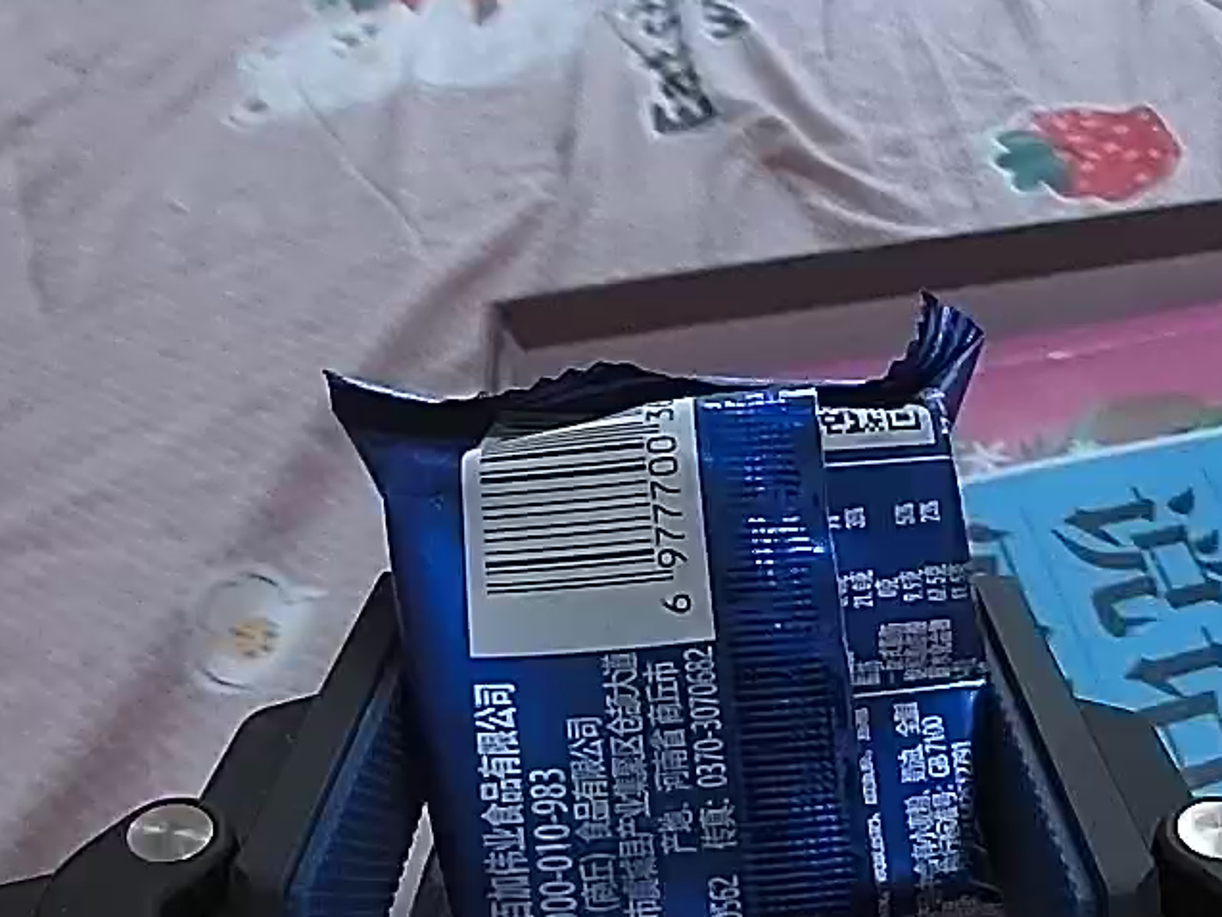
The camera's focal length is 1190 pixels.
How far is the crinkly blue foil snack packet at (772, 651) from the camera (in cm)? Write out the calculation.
Real size ≈ 5.0 cm
Edge pixels: (408, 675), (979, 638)
Apparent size = sqrt((979 - 408)^2 + (675 - 638)^2) = 572 px
Depth = focal length * real size / apparent size = 1190 * 5.0 / 572 = 10.4 cm
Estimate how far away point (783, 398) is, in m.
0.11
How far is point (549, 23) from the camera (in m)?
0.47
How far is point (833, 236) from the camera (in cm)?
36.7
